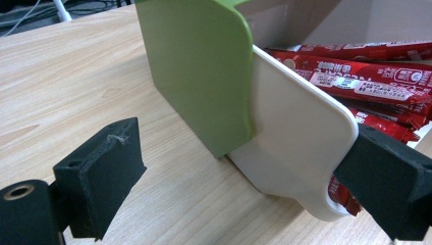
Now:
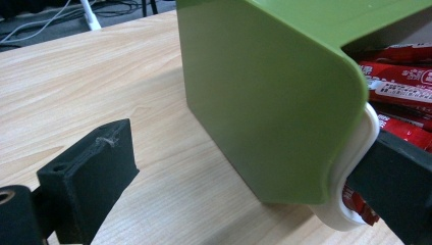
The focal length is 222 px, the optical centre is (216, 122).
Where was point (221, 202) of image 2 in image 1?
[183, 161]
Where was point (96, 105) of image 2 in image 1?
[68, 89]
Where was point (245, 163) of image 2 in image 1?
[200, 125]
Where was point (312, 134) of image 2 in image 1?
[231, 80]
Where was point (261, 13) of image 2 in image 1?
out of view
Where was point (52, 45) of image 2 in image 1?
[22, 37]
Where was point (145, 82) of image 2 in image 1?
[115, 66]
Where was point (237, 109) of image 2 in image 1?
[187, 75]
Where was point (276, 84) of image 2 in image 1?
[205, 44]
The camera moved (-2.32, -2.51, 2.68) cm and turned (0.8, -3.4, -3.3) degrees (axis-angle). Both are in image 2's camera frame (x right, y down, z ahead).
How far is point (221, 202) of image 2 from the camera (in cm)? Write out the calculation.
Match in image 1: (183, 161)
Lens distortion: small
With the camera's turn undone = (183, 161) rotated by (-0.8, 3.4, 3.3) degrees = (194, 162)
Parallax in y = 162 - 202 = -40 px
Pixels from centre = 162 - 122 = 40 px
Depth = (focal length * move down - pixels from centre * move ahead) / parallax = (222 * (-2.51) - 40 * 2.68) / (-40) = (-557.22 - 107.2) / (-40) = -664.42 / (-40) = 16.6 cm
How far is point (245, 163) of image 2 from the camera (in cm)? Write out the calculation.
Match in image 1: (200, 125)
Lens distortion: small
With the camera's turn undone = (200, 125) rotated by (-0.8, 3.4, 3.3) degrees = (213, 128)
Parallax in y = 128 - 163 = -35 px
Pixels from centre = 128 - 122 = 6 px
Depth = (focal length * move down - pixels from centre * move ahead) / parallax = (222 * (-2.51) - 6 * 2.68) / (-35) = (-557.22 - 16.08) / (-35) = -573.3 / (-35) = 16.4 cm
